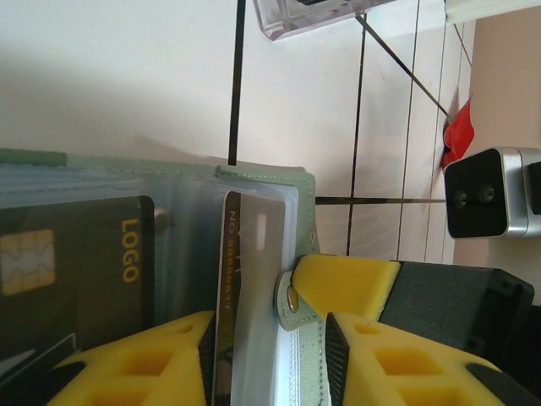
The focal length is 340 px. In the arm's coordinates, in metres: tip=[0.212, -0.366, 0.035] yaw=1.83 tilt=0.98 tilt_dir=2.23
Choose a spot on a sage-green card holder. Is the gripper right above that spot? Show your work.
Sage-green card holder: pixel (264, 179)
Going straight down, the gripper lands at: (236, 313)
Gap right in the picture ≈ 0.028 m
Gap up in the picture ≈ 0.039 m
Picture right, in the arm's axes = (cos(yaw), sin(yaw)) = (cos(1.83), sin(1.83)) = (-0.256, 0.967)
Picture up, in the arm's axes = (-sin(yaw), cos(yaw)) = (-0.967, -0.256)
Move = gap right * picture right + gap up * picture up = 0.028 * (-0.256, 0.967) + 0.039 * (-0.967, -0.256) = (-0.045, 0.017) m
Goal = tip + move = (0.212, -0.366) + (-0.045, 0.017) = (0.167, -0.349) m
Length of the move = sqrt((-0.045)^2 + 0.017^2) = 0.048 m
Lined up (within 0.02 m)? 0.048 >= 0.02, so no
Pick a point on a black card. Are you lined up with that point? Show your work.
Black card: pixel (84, 279)
Going straight down, the gripper lands at: (236, 313)
Gap right in the picture ≈ -0.038 m
Gap up in the picture ≈ 0.020 m
Picture right, in the arm's axes = (cos(yaw), sin(yaw)) = (cos(1.83), sin(1.83)) = (-0.256, 0.967)
Picture up, in the arm's axes = (-sin(yaw), cos(yaw)) = (-0.967, -0.256)
Move = gap right * picture right + gap up * picture up = -0.038 * (-0.256, 0.967) + 0.020 * (-0.967, -0.256) = (-0.010, -0.042) m
Goal = tip + move = (0.212, -0.366) + (-0.010, -0.042) = (0.202, -0.408) m
Length of the move = sqrt((-0.010)^2 + (-0.042)^2) = 0.043 m
Lined up (within 0.02 m)? 0.043 >= 0.02, so no
